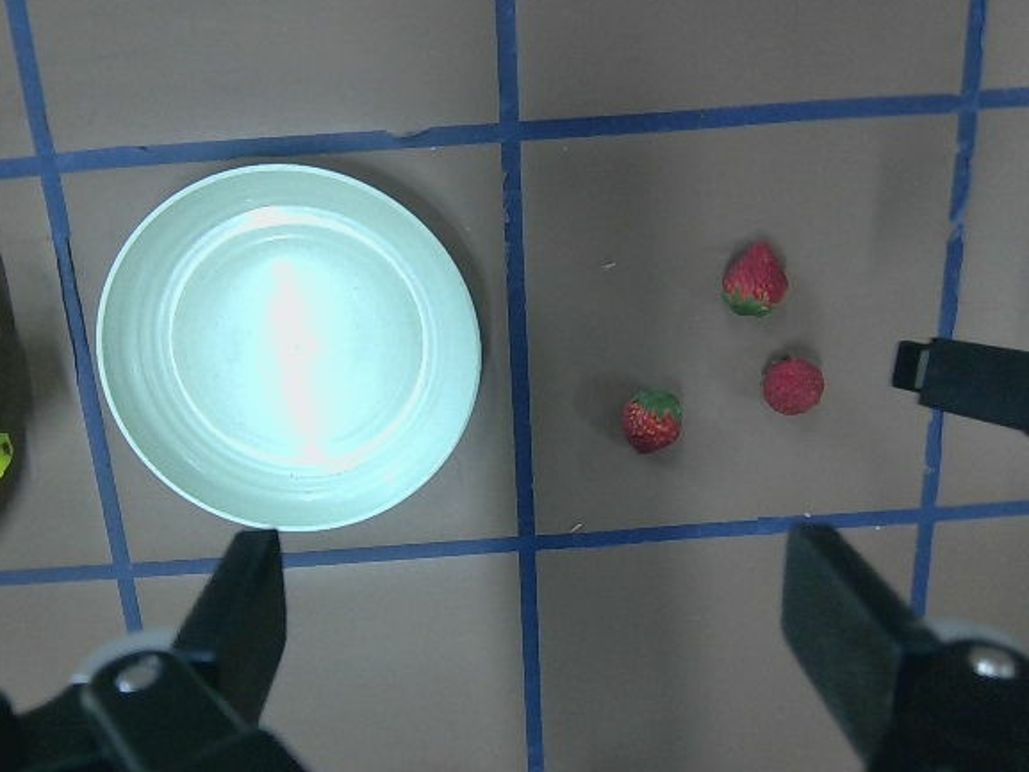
Of the plate at x=289, y=348 and the small red strawberry at x=650, y=414, the more compact one in real life is the small red strawberry.
In this photo, the way the plate at x=289, y=348 must go, left or right, to reach the small red strawberry at x=650, y=414 is right.
